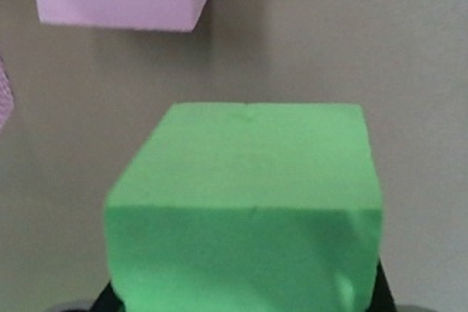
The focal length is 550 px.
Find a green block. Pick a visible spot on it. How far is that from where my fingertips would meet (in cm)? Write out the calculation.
Where the fingertips would meet: at (254, 291), depth ≈ 16.4 cm
Green block: at (245, 209), depth ≈ 11.1 cm
Ahead = object depth - fingertip depth = 11.1 - 16.4 = -5.3 cm
Right of the fingertips ≈ 0.2 cm
Down from the fingertips ≈ -3.7 cm
Distance = sqrt(ahead^2 + right^2 + down^2) = sqrt((-5.3)^2 + 0.2^2 + (-3.7)^2) = 6.5 cm
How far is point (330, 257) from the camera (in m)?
0.113
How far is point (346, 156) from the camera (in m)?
0.132
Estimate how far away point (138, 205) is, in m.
0.112
